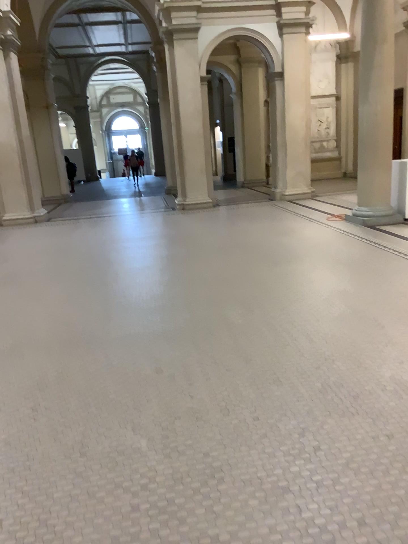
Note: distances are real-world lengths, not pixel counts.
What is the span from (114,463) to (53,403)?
77 centimetres

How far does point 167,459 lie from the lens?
2.25m

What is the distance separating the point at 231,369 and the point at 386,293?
6.81 feet

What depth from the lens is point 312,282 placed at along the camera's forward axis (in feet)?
15.8

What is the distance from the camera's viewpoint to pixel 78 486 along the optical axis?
211cm

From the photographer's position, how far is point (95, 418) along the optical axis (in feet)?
8.62

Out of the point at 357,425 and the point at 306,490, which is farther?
the point at 357,425

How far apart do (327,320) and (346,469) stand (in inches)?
71.7

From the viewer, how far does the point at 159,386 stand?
2928 millimetres

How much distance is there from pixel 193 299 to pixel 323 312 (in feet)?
4.16

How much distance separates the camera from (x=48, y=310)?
4.52 meters

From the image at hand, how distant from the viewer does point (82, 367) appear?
3.27 meters

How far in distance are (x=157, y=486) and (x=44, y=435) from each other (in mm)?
804

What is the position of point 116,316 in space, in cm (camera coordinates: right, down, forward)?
(-81, 47, 422)

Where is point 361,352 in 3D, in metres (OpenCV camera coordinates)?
(1.12, 0.61, 3.20)

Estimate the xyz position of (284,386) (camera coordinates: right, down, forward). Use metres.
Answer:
(0.51, 0.76, 2.83)

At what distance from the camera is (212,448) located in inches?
90.7

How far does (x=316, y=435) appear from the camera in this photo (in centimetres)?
235

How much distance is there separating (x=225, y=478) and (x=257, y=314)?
6.77 ft
